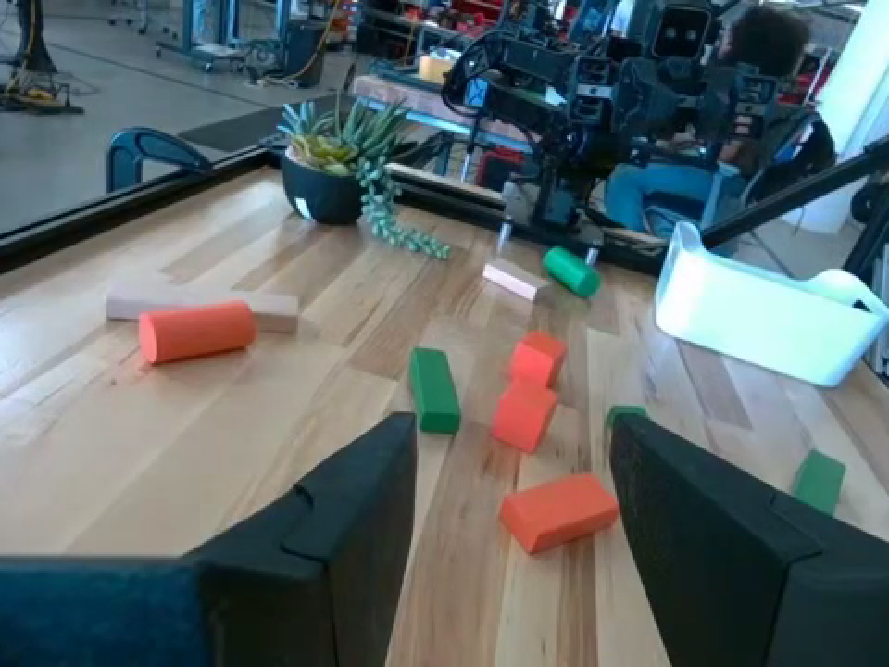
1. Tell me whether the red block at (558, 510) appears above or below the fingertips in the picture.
below
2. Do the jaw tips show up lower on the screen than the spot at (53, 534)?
no
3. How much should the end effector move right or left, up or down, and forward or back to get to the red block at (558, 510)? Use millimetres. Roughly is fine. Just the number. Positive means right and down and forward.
(35, 134, 166)
